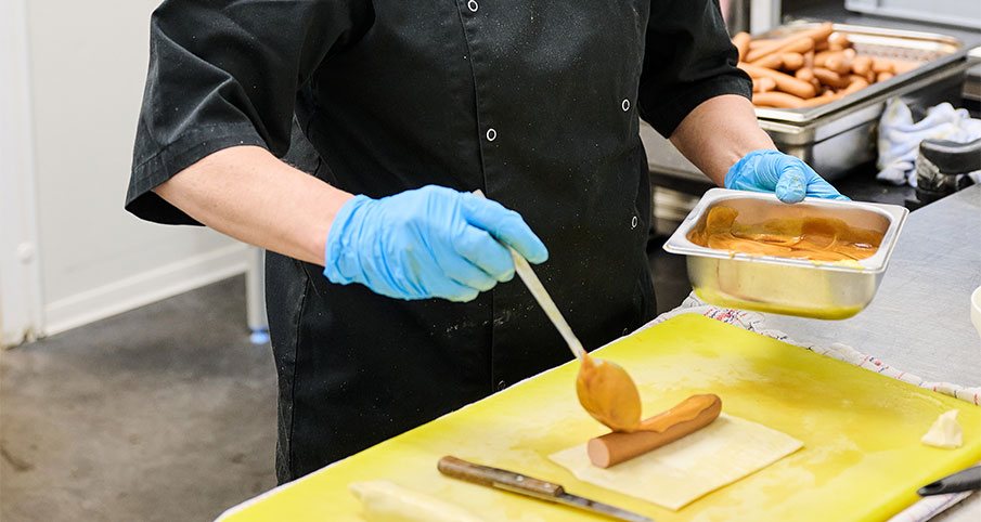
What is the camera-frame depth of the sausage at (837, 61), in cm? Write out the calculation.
Edges: (823, 61), (852, 61)
Actual size across the view ~ 6.3 cm
Size in pixels = 852 - 823 = 29 px
Focal length ~ 1170 px
Distance = focal length * actual size / size in pixels = 1170 * 6.3 / 29 = 254.2 cm
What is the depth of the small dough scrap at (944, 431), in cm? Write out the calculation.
Edges: (921, 437), (963, 437)
Actual size across the view ~ 4.5 cm
Size in pixels = 963 - 921 = 42 px
Distance = focal length * actual size / size in pixels = 1170 * 4.5 / 42 = 125.4 cm
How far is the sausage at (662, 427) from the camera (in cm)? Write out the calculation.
Edges: (589, 459), (721, 402)
Actual size across the view ~ 15.1 cm
Size in pixels = sqrt((721 - 589)**2 + (459 - 402)**2) = 144 px
Distance = focal length * actual size / size in pixels = 1170 * 15.1 / 144 = 122.7 cm
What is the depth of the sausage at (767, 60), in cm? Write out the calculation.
Edges: (751, 63), (782, 63)
Actual size across the view ~ 6.9 cm
Size in pixels = 782 - 751 = 31 px
Distance = focal length * actual size / size in pixels = 1170 * 6.9 / 31 = 260.4 cm
